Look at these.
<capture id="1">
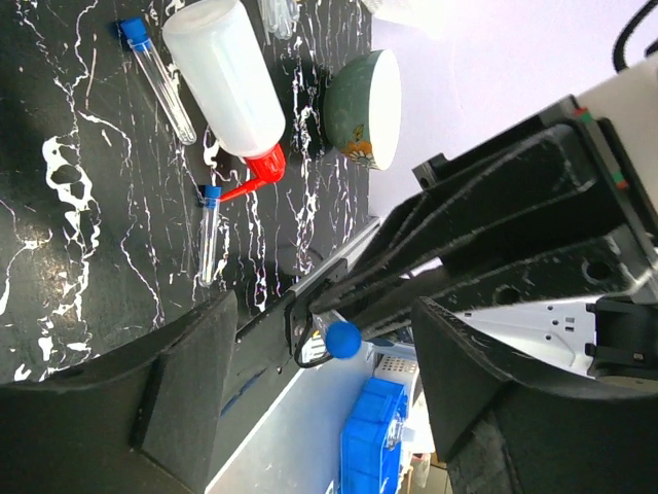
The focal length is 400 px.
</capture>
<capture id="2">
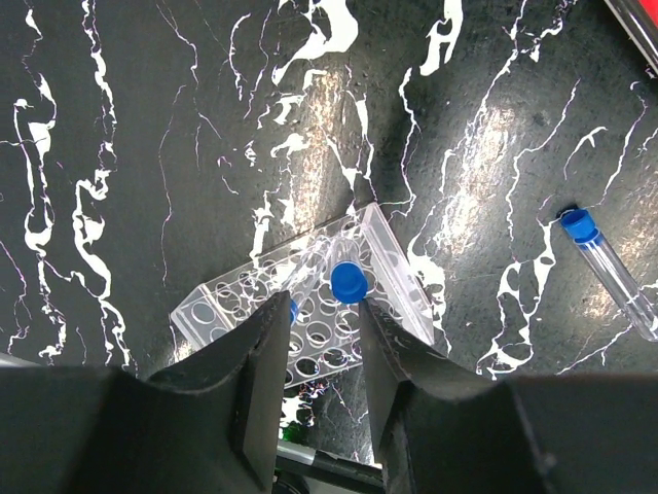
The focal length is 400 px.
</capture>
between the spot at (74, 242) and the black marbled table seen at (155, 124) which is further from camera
the spot at (74, 242)

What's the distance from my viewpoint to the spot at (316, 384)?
around 28.3cm

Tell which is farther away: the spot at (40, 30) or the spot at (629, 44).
the spot at (40, 30)

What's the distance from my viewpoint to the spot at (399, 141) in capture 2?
around 20.4cm

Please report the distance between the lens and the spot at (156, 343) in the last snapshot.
around 29.4cm

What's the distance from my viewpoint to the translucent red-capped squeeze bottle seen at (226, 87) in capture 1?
around 28.2cm

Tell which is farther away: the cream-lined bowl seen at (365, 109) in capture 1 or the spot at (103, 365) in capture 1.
the cream-lined bowl seen at (365, 109) in capture 1

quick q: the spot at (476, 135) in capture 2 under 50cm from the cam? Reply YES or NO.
YES

